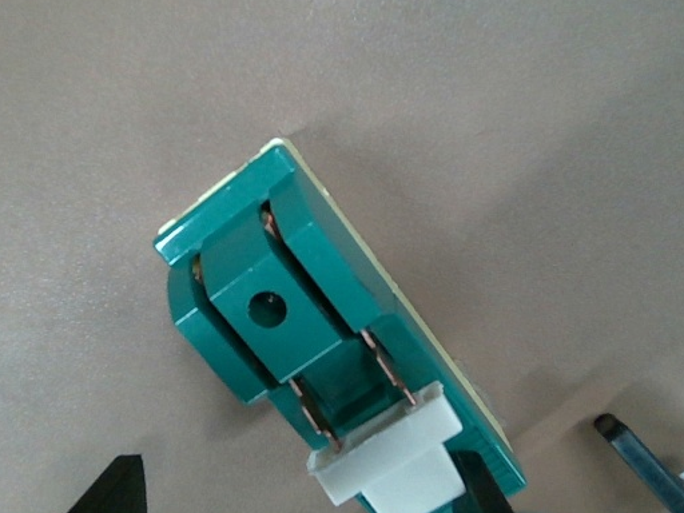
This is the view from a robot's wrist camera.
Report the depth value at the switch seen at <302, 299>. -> 0.114 m.
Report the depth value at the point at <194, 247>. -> 0.133 m.
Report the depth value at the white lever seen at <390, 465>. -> 0.127 m.
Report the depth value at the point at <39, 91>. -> 0.148 m.
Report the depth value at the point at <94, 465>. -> 0.175 m.
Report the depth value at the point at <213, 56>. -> 0.147 m.
